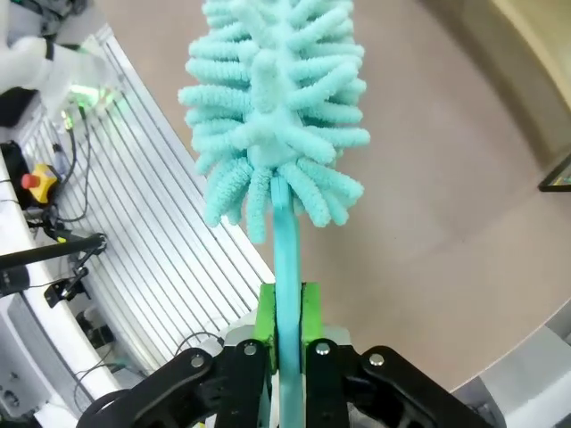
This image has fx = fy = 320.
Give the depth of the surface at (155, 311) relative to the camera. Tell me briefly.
Close to 69.5 cm.

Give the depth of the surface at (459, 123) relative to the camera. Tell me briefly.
Close to 41.0 cm.

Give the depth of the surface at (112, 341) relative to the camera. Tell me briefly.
Close to 71.9 cm.

